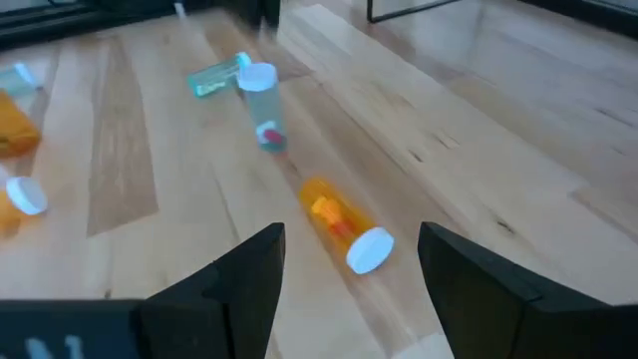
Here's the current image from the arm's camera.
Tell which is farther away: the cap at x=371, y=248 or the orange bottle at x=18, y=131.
orange bottle
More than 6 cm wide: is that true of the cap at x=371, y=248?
No
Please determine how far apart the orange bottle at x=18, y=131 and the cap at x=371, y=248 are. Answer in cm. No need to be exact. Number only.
31
